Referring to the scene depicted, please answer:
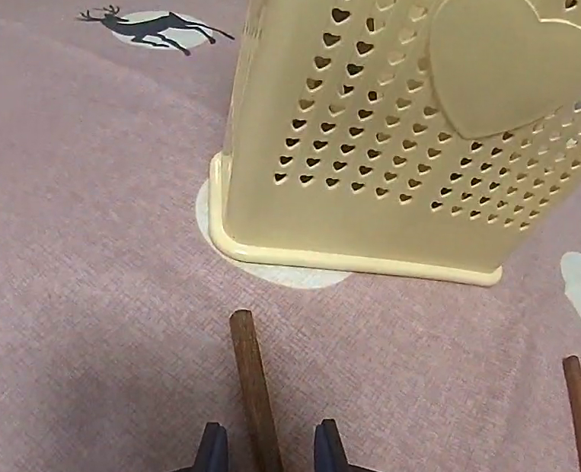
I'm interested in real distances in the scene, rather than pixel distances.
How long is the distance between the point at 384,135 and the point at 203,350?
8.6 cm

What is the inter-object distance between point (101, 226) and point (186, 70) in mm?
130

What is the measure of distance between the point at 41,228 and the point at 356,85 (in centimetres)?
11.8

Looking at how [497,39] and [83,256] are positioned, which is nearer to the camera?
[497,39]

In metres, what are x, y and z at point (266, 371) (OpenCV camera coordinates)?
(-0.007, 0.042, 0.140)

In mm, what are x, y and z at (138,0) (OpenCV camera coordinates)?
(-114, -189, 320)

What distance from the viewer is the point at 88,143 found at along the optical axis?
0.19m

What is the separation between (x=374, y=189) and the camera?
0.15 meters

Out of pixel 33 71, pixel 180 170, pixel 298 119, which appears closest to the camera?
pixel 298 119

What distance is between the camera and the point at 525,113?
126 millimetres

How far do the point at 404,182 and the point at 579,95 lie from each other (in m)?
0.07

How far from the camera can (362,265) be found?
6.98 inches

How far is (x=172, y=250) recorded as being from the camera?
163 mm

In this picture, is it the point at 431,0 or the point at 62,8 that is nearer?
the point at 431,0

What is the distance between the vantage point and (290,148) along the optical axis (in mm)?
136

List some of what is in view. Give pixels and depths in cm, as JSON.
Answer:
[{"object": "cream perforated utensil holder", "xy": [431, 94], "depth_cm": 12.3}]

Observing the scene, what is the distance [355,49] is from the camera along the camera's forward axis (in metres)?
0.11

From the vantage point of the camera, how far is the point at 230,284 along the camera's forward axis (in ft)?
0.52
